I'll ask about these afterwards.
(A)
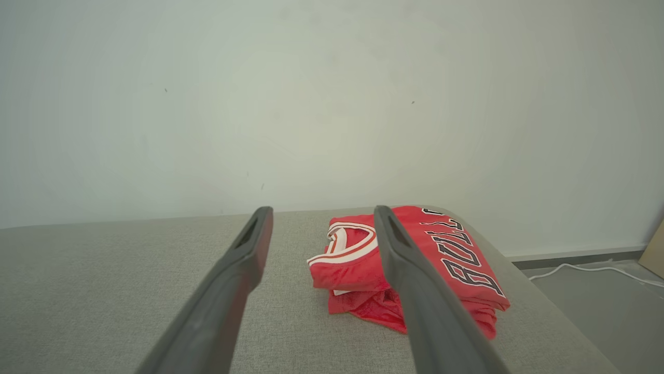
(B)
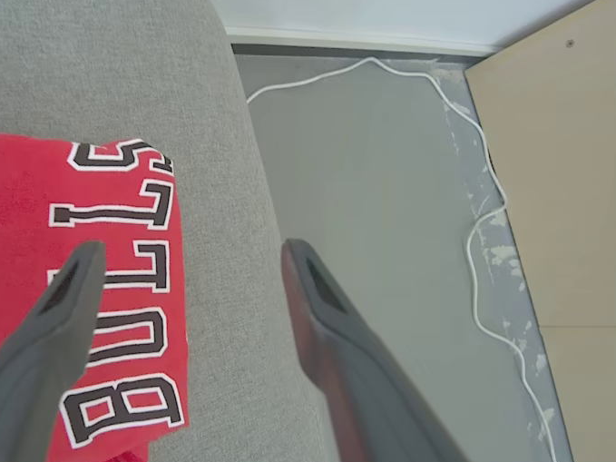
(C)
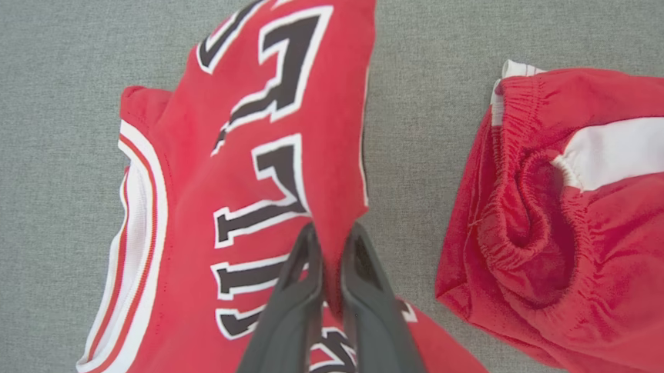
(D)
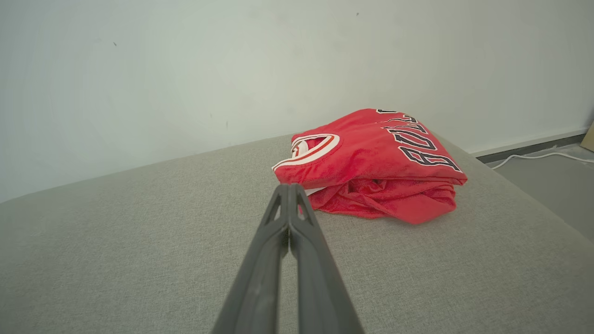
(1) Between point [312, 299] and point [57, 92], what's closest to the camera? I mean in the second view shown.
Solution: point [312, 299]
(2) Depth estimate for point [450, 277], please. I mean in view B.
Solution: around 84.2 cm
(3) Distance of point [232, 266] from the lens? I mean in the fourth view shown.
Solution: around 23.6 cm
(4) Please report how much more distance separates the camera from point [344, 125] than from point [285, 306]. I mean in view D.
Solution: around 12.5 cm
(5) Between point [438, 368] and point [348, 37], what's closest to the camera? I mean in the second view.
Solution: point [348, 37]
